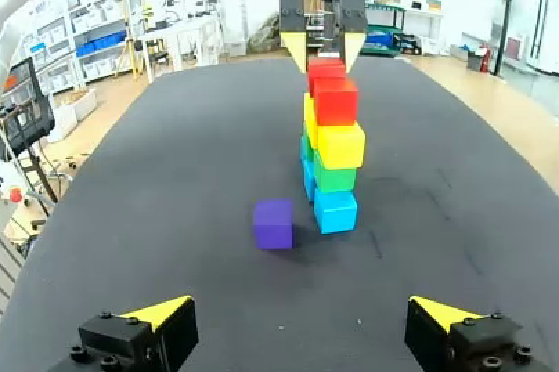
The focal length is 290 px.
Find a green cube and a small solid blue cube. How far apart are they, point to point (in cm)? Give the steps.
Green cube: at (328, 180), depth ≈ 23.9 cm
Small solid blue cube: at (335, 208), depth ≈ 24.1 cm
Offset across the image ≈ 2.3 cm
Depth offset = 24.1 - 23.9 = 0.2 cm
Distance = √(offset across the image² + depth offset²) = √(2.3² + 0.2²) = 2.3 cm
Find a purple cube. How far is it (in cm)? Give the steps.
Position in the image: (273, 215)
Edge pixels: (273, 199), (273, 249)
Apparent size = 249 - 199 = 50 px
Actual size ≈ 4.1 cm
Distance from the camera = focal length · actual size / apparent size = 290 · 4.1 / 50 = 23.8 cm
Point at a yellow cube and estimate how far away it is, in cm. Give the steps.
Position in the image: (341, 143)
Edge pixels: (317, 149), (364, 145)
Apparent size = √((364 - 317)² + (149 - 145)²) = 47 px
Actual size ≈ 3.6 cm
Distance from the camera = focal length · actual size / apparent size = 290 · 3.6 / 47 = 22.2 cm
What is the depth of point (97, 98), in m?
2.754
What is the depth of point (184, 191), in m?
0.300
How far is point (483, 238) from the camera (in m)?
0.251
